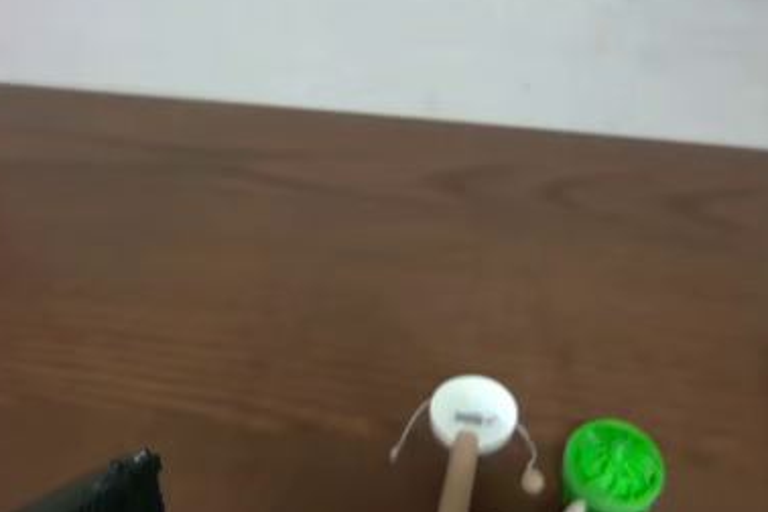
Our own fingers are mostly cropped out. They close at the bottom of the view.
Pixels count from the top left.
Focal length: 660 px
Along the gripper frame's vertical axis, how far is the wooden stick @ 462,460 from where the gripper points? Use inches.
The gripper should go 7.0 in down.

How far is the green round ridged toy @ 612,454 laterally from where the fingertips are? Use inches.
From here, 2.9 in right.

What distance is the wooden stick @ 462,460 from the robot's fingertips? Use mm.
My estimate: 262 mm.

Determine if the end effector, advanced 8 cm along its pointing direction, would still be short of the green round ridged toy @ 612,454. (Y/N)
Y

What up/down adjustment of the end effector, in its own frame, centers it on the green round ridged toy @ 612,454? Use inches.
It's 6.8 in down in the gripper's frame.

